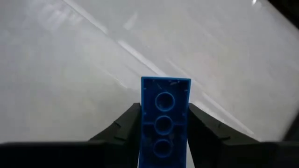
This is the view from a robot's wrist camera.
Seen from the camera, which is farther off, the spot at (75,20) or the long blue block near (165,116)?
the spot at (75,20)

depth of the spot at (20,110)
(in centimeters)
23.6 cm

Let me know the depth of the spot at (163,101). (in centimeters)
10.6 cm

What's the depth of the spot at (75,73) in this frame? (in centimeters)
25.2 cm

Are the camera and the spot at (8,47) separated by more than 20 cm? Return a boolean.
true

